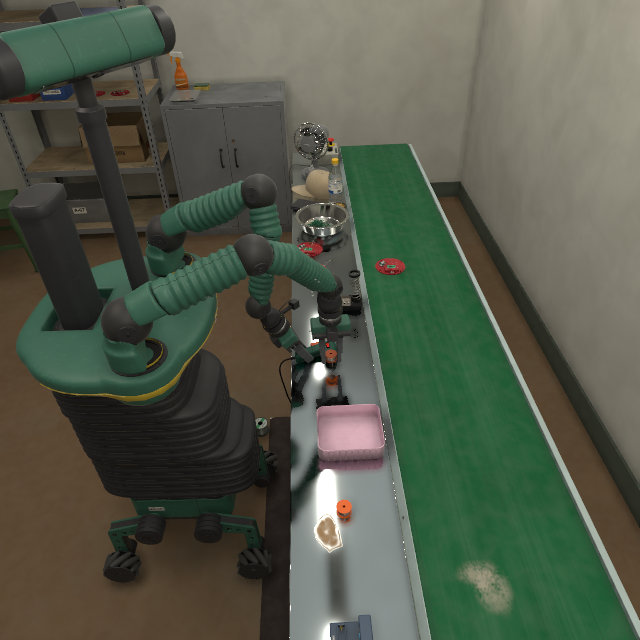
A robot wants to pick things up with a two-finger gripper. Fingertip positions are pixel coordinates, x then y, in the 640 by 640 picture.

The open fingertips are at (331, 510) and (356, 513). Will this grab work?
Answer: Yes

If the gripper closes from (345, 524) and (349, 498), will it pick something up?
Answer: Yes

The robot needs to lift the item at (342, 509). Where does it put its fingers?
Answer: [[332, 510], [355, 511]]

